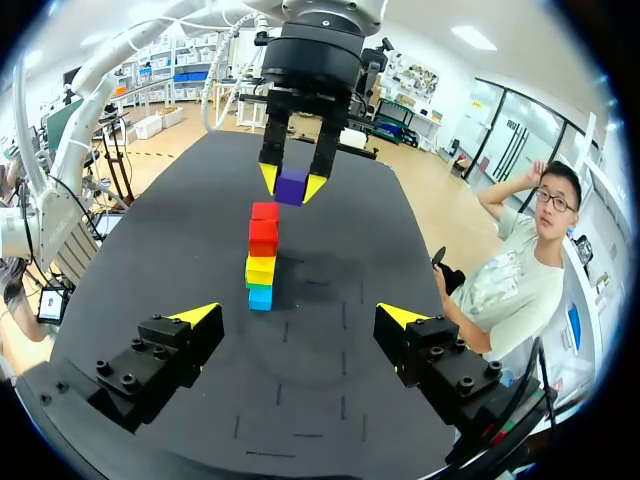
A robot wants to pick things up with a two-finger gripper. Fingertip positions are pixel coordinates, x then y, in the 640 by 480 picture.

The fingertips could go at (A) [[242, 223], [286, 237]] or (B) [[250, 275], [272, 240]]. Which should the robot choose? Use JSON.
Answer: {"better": "A", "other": "finger_hits_object"}

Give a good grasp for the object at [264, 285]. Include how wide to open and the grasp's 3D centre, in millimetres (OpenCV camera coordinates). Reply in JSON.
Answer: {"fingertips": [[241, 245], [285, 249]], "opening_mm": 53, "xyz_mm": [-51, 17, 245]}

